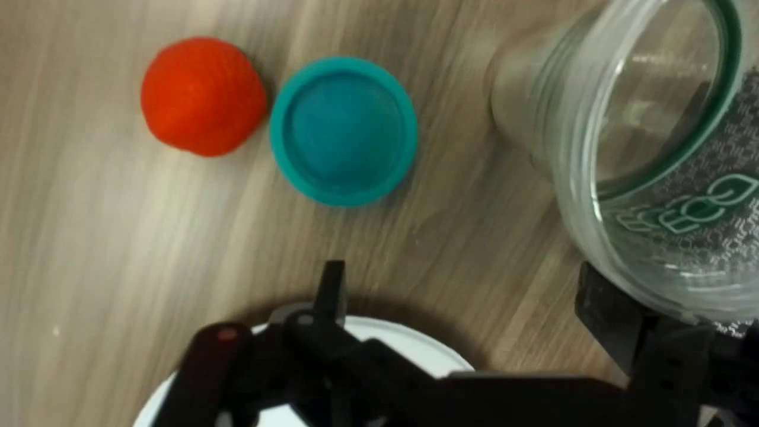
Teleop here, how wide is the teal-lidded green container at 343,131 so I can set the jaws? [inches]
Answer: The teal-lidded green container at 343,131: about 2 inches.
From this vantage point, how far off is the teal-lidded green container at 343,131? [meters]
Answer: It's about 0.15 meters away.
